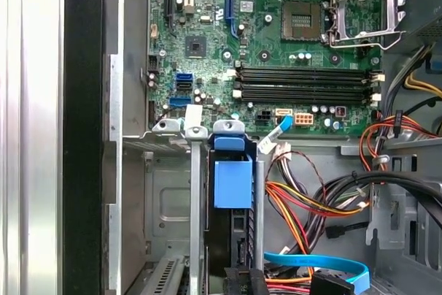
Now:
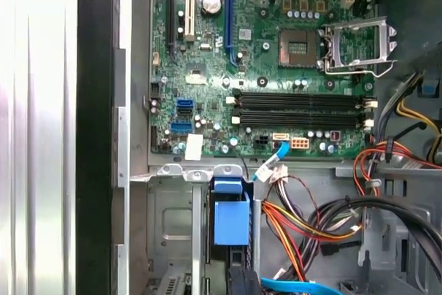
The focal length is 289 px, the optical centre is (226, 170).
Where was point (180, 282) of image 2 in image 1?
[179, 264]
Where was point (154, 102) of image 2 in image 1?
[151, 75]
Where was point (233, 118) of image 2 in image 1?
[234, 92]
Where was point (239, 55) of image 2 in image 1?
[241, 27]
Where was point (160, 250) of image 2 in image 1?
[158, 231]
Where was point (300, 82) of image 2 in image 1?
[304, 56]
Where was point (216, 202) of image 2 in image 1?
[217, 162]
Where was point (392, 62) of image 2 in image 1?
[400, 33]
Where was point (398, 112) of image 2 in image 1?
[407, 86]
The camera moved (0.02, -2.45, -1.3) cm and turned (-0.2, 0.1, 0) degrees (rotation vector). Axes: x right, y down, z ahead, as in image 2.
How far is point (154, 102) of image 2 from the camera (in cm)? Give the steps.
In image 1: (151, 75)
Lens distortion: small
Without the rotation = (151, 75) rotated by (0.2, -0.1, 0) degrees = (150, 74)
Shift in y = 74 − 102 = -28 px
Pixels from centre = 74 − 170 = -96 px
Depth = (focal length × move down − pixels from centre × move ahead) ÷ shift = (289 × (-2.45) − (-96) × (-1.3)) ÷ (-28) = (-708.05 − 124.8) ÷ (-28) = -832.85 ÷ (-28) = 29.7 cm
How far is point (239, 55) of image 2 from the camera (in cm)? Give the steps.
In image 1: (241, 27)
Lens distortion: small
Without the rotation = (241, 27) rotated by (0.2, -0.1, 0) degrees = (241, 26)
Shift in y = 26 − 55 = -29 px
Pixels from centre = 26 − 170 = -144 px
Depth = (focal length × move down − pixels from centre × move ahead) ÷ shift = (289 × (-2.45) − (-144) × (-1.3)) ÷ (-29) = (-708.05 − 187.2) ÷ (-29) = -895.25 ÷ (-29) = 30.9 cm
